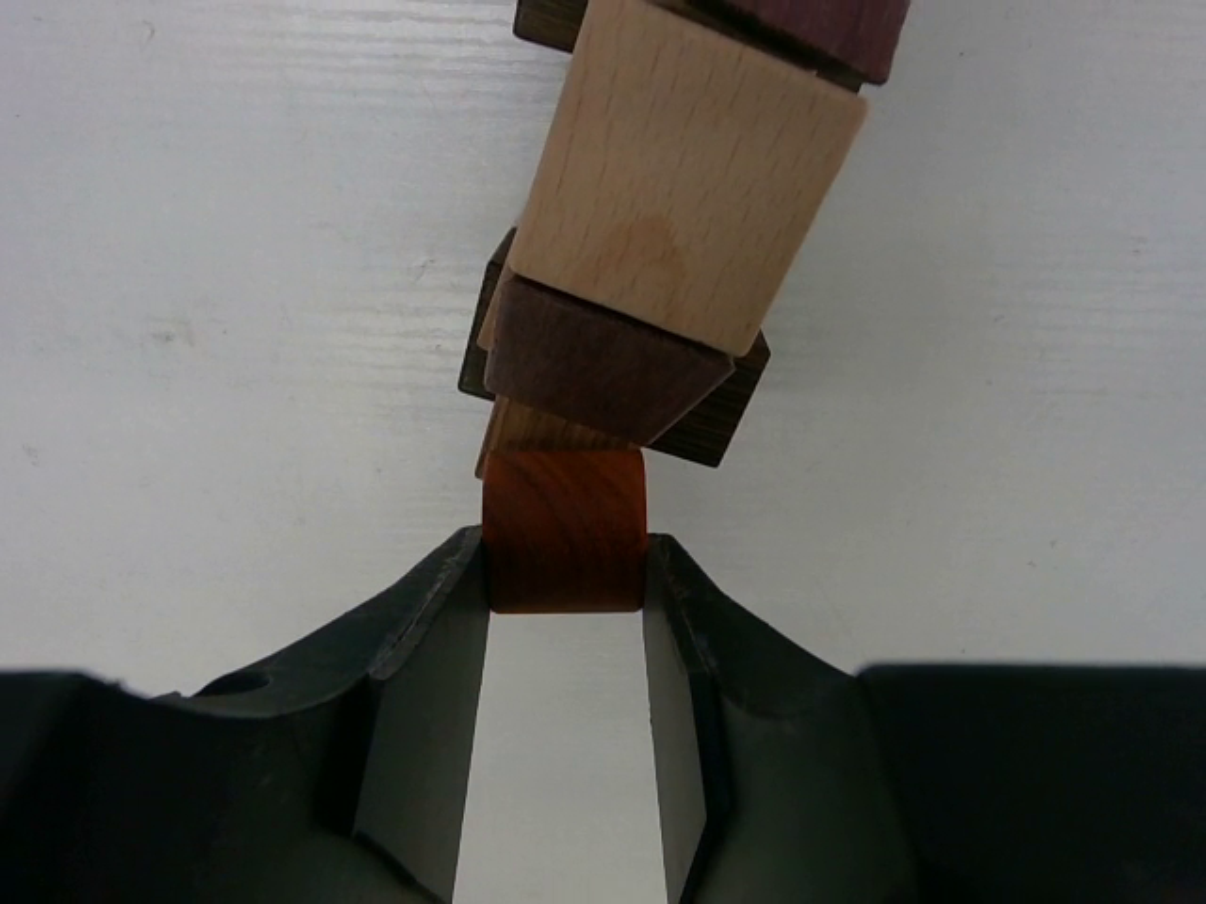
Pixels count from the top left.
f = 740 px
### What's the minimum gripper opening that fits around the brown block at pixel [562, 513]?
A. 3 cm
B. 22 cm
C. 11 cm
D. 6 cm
A

